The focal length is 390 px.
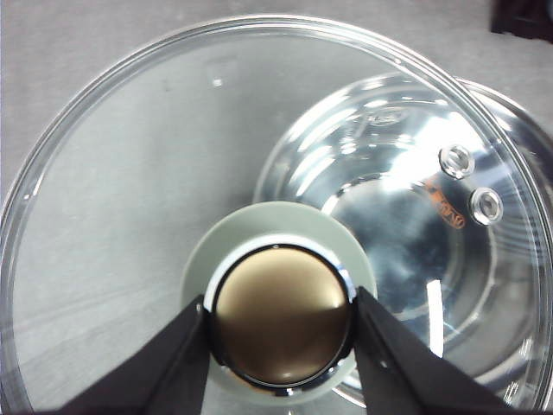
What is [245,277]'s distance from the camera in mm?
111

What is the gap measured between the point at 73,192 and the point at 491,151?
1.328 ft

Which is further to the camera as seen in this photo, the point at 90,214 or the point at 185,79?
the point at 185,79

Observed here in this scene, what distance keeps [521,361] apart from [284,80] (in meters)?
0.362

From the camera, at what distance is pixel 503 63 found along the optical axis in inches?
17.82

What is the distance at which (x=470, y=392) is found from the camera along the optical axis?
7.2 centimetres

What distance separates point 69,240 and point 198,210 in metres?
0.137

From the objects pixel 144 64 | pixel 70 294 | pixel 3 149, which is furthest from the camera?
pixel 3 149

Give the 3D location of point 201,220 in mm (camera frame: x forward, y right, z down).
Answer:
(418, -92, 15)

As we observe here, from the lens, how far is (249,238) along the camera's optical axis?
0.405 ft

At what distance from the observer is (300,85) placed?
44.8cm

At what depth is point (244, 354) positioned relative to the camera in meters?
0.108

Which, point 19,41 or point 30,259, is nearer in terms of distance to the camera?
point 30,259

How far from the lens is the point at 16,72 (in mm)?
453

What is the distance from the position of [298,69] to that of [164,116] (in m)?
0.160

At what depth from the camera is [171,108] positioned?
44.2 centimetres

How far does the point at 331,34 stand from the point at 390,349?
0.460 feet

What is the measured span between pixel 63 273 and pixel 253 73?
29.7 cm

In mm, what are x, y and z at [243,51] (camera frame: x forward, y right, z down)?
(455, -51, -180)

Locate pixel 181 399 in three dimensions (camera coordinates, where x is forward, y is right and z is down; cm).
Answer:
(8.5, -2.3, 4.1)

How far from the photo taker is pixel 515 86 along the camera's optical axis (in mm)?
447

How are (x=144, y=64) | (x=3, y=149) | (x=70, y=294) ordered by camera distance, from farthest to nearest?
(x=3, y=149) > (x=70, y=294) > (x=144, y=64)
